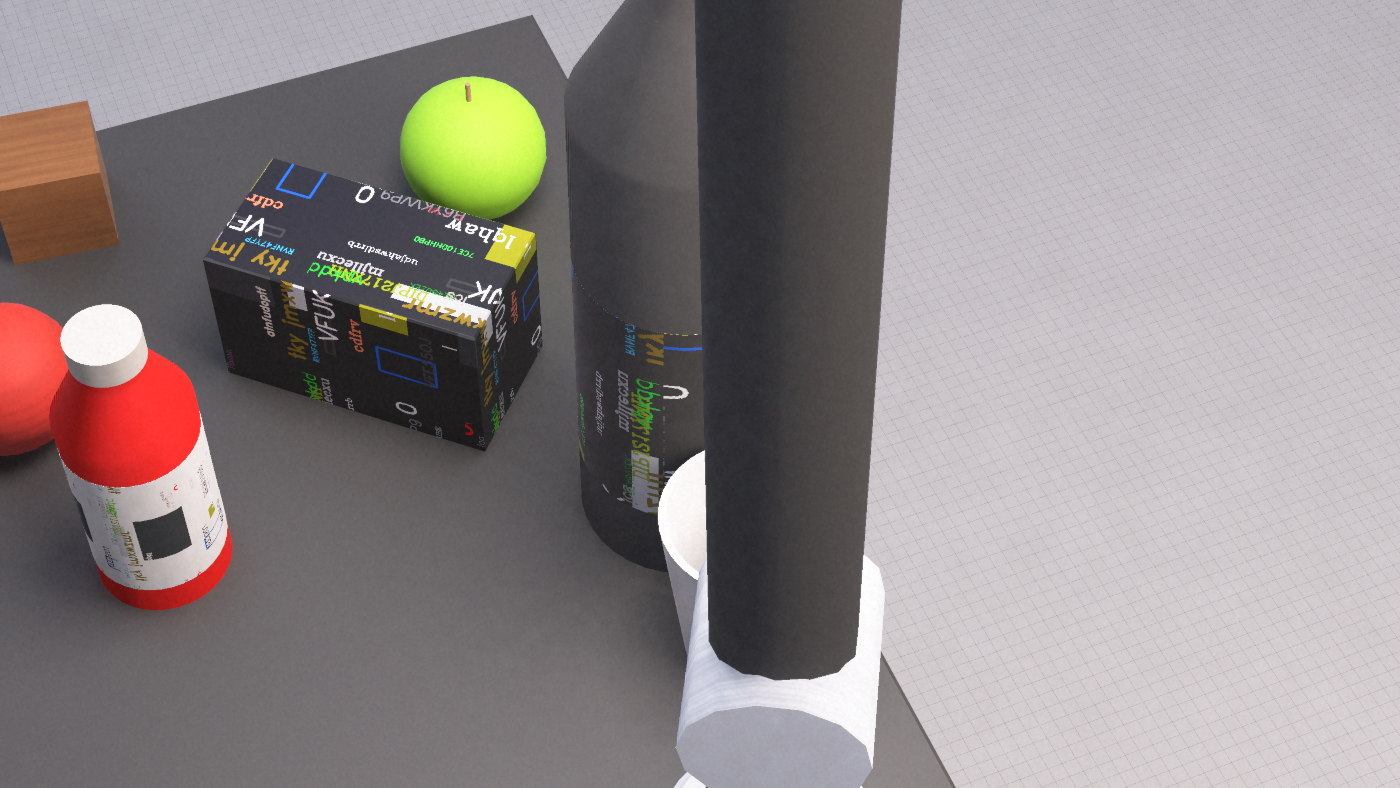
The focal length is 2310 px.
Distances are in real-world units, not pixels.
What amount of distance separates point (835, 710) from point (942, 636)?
0.972 metres

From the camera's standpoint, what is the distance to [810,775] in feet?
2.468

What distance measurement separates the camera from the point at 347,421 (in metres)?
1.020

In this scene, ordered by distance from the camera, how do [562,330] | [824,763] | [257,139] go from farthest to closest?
1. [257,139]
2. [562,330]
3. [824,763]

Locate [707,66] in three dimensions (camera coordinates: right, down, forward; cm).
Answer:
(0.2, -7.7, 54.3)

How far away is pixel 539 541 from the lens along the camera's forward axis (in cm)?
98.1

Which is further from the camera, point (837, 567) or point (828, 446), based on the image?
point (837, 567)

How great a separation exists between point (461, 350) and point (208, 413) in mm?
137

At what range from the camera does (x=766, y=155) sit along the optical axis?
549 mm

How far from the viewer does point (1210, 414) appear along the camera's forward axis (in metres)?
1.821

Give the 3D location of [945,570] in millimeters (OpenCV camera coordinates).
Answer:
(183, 132, 1724)

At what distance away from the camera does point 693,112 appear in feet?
2.560

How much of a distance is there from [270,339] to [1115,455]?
3.092ft

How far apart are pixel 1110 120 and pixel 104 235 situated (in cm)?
115.6

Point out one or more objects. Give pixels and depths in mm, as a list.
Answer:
- block (53, 184): 1044 mm

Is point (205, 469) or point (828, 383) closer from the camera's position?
point (828, 383)

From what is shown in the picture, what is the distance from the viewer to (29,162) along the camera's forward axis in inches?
41.34

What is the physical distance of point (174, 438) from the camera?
2.908ft
